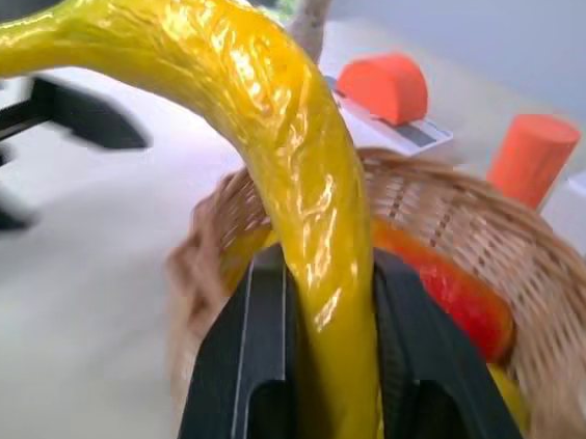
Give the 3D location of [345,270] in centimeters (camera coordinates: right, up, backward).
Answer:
(1.0, -0.9, -7.6)

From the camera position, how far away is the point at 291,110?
0.085 m

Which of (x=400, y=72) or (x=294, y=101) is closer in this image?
(x=294, y=101)

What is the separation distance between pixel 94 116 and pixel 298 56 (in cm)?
14.5

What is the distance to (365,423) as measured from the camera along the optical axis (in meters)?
0.069

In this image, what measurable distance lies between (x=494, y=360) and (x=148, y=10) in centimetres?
23.9

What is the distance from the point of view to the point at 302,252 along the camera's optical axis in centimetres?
7.8

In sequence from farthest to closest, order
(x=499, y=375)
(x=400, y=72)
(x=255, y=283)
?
(x=400, y=72) > (x=499, y=375) > (x=255, y=283)

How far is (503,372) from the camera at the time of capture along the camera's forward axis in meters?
0.218

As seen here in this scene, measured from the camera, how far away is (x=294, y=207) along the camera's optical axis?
8.2 centimetres

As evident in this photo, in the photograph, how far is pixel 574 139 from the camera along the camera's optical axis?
0.336m

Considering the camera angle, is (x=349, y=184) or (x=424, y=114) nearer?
(x=349, y=184)

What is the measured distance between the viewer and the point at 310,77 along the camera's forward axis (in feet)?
0.288

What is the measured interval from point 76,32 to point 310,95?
0.063 meters

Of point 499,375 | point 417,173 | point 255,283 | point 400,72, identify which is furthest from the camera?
point 400,72

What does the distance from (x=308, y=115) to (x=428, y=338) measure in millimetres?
49

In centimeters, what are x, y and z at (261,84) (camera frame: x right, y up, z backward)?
(-0.7, 2.9, -8.7)

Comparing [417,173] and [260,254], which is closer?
[260,254]

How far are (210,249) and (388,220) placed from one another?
16.4 cm

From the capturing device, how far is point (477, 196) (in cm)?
25.5

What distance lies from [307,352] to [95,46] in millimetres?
90

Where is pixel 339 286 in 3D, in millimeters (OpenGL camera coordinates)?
(8, -12, -74)

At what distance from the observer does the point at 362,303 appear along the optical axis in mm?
74
